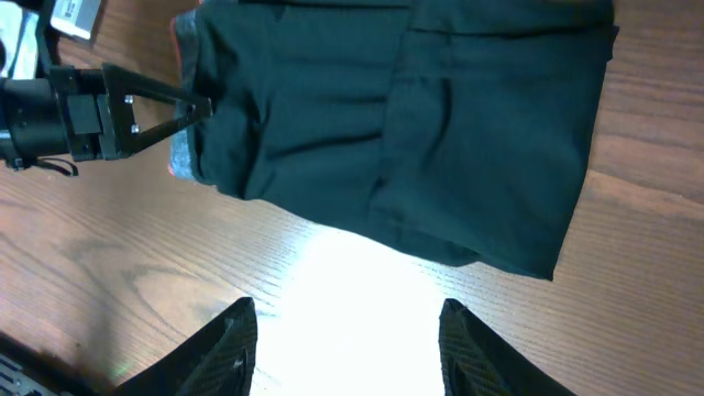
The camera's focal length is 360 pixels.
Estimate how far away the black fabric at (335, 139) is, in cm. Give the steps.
Actual span ≈ 33.2 cm
Opposite edges: (189, 139), (590, 139)
Span in the image = 590 - 189 = 401 px
Depth = focal length · actual span / span in the image = 360 · 33.2 / 401 = 29.8 cm
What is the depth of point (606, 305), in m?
0.260
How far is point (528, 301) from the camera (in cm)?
27.7
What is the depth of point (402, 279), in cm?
30.8
